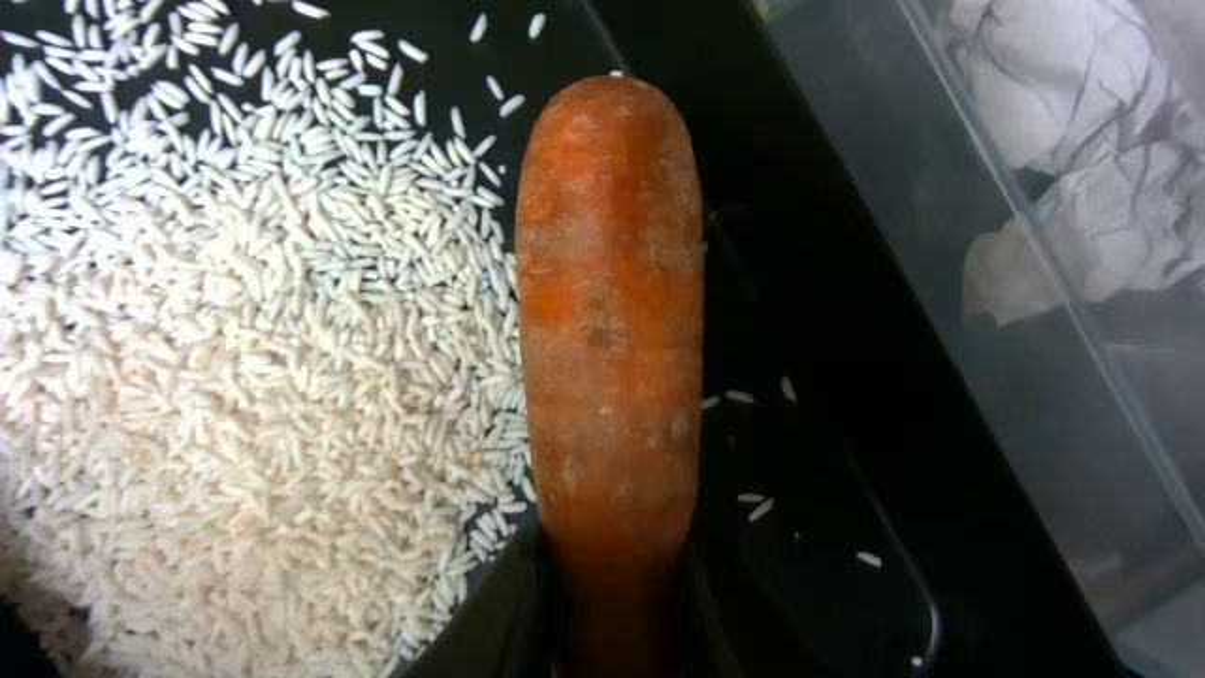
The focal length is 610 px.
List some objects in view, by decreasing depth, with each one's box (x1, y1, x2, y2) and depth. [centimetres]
- clear plastic container: [755, 0, 1205, 676]; 13.9 cm
- crumpled white paper: [951, 0, 1205, 324]; 12.8 cm

